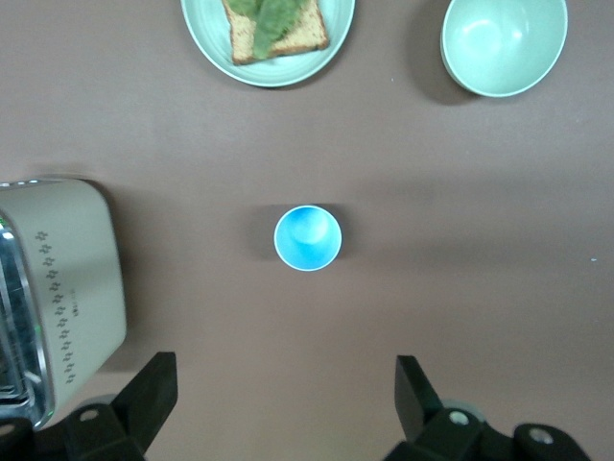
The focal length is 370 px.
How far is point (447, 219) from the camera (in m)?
0.506
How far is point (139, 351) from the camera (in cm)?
55.2
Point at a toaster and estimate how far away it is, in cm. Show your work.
Position in the image: (62, 307)
Edges: (63, 180), (63, 404)
Size in pixels = 404 - 180 = 224 px
Real size ≈ 25.1 cm
Distance = focal length * real size / size in pixels = 370 * 25.1 / 224 = 41.5 cm
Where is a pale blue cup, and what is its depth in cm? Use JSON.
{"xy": [308, 232], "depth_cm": 50.5}
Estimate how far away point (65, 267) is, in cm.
39.1
